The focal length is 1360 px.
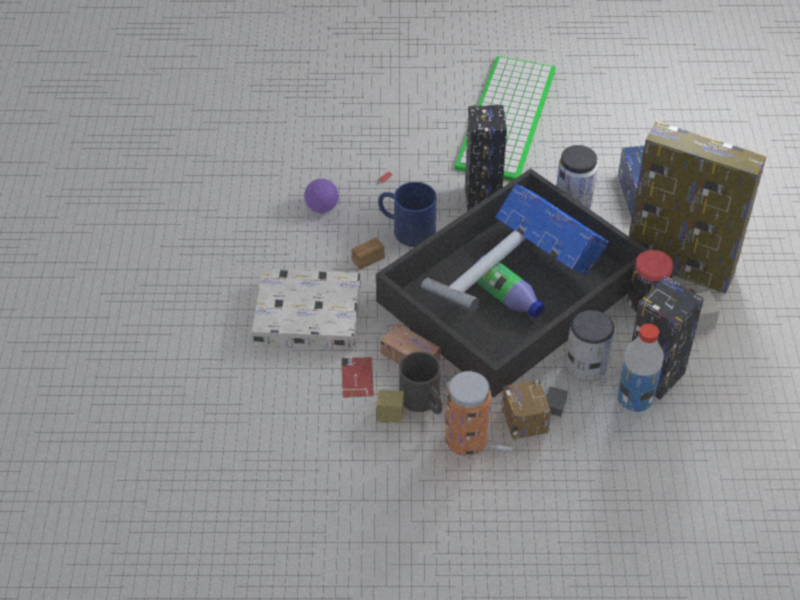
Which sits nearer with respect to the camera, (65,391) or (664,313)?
(664,313)

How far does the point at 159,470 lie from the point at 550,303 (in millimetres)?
759

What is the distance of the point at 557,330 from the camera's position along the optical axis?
7.769 feet

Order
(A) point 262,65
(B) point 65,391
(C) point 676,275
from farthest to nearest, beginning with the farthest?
1. (A) point 262,65
2. (C) point 676,275
3. (B) point 65,391

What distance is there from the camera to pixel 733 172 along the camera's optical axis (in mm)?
2289

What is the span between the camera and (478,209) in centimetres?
253.6

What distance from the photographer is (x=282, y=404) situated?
7.653ft

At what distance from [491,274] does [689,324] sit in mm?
389

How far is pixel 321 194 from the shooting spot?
258.5 centimetres

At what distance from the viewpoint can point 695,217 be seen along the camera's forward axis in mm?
2399

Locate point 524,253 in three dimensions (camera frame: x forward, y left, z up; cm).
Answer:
(255.9, -23.3, 8.7)

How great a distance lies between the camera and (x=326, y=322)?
2.400 m

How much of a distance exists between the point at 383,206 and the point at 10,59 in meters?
0.948

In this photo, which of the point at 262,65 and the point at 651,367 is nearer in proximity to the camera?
the point at 651,367

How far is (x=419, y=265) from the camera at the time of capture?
8.203 ft

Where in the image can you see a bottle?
(640, 373)

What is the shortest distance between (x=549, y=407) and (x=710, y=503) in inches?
11.80

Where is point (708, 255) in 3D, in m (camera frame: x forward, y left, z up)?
(2.447, -0.553, 0.080)
